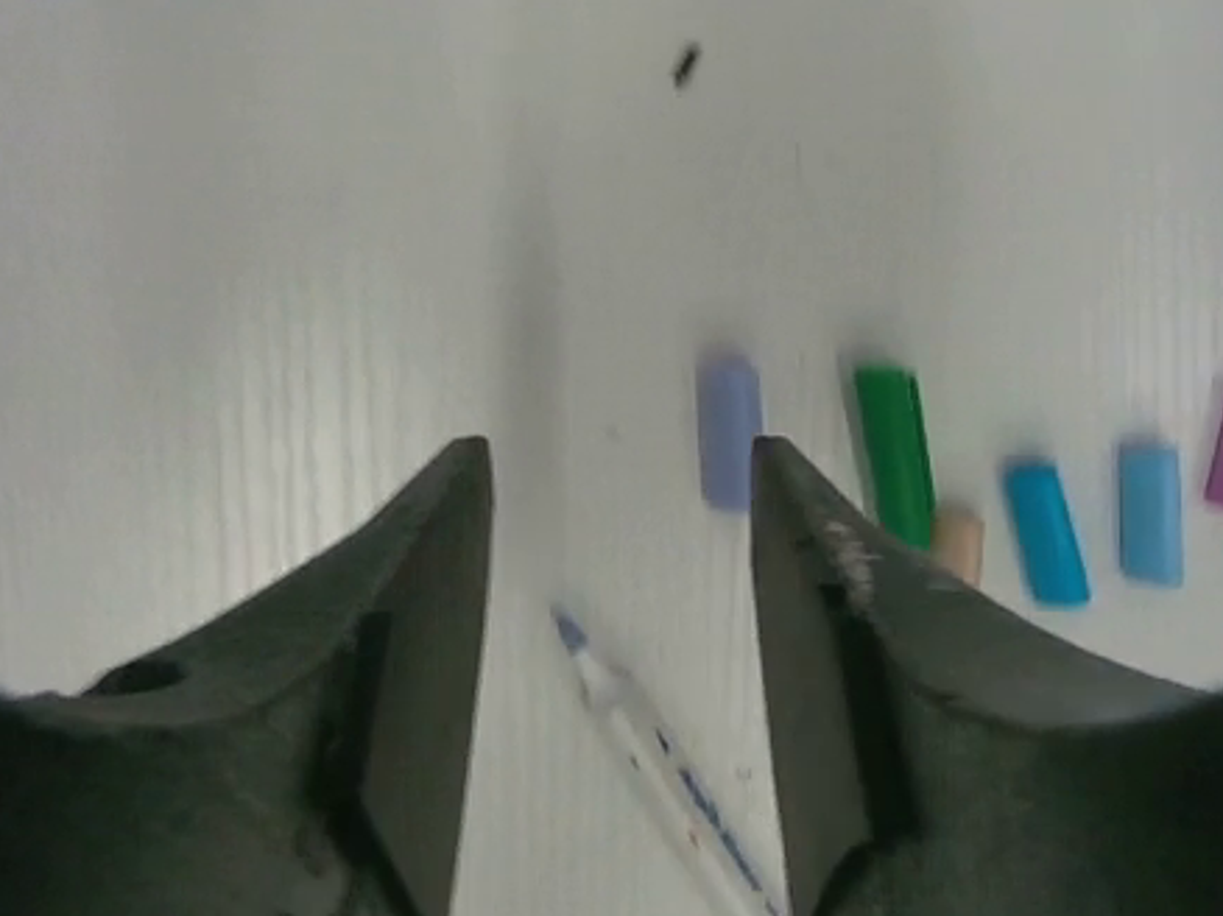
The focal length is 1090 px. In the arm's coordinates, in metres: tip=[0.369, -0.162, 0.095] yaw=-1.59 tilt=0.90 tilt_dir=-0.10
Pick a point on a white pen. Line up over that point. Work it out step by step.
White pen: at (688, 816)
Spot straight below the gripper: (580, 416)
Gap right in the picture ~ 0.023 m
Gap up in the picture ~ -0.088 m
Picture right, in the arm's axes = (cos(yaw), sin(yaw)) = (cos(-1.59), sin(-1.59)) = (-0.019, -1.000)
Picture up, in the arm's axes = (-sin(yaw), cos(yaw)) = (1.000, -0.019)
Move = gap right * picture right + gap up * picture up = 0.023 * (-0.019, -1.000) + (-0.088) * (1.000, -0.019) = (-0.088, -0.021) m
Target = tip + move = (0.369, -0.162) + (-0.088, -0.021) = (0.281, -0.183) m
Distance to move = sqrt((-0.088)**2 + (-0.021)**2) = 0.090 m
Lined up before the move (within 0.02 m)? 0.090 >= 0.02, so no
